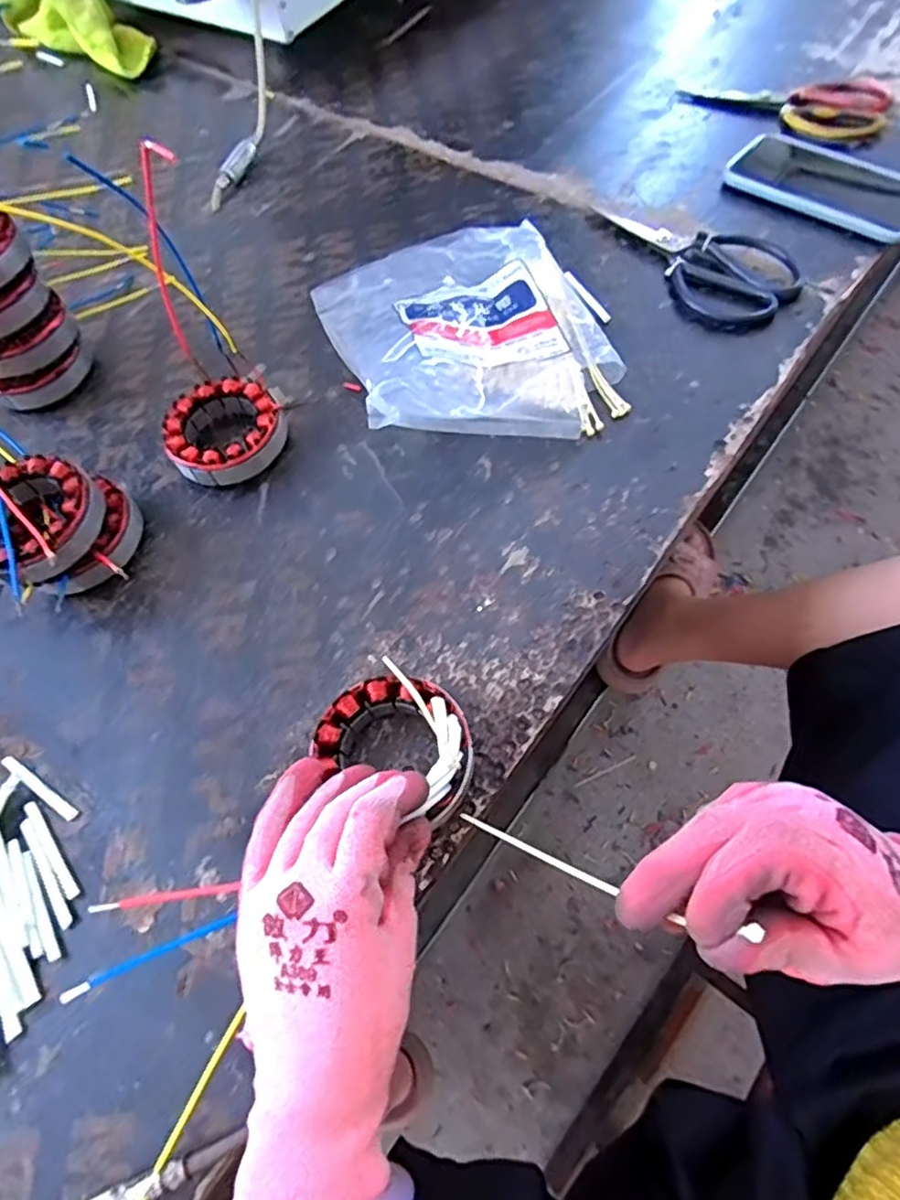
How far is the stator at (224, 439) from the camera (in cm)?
48.1
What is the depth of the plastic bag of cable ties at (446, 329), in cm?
49.2
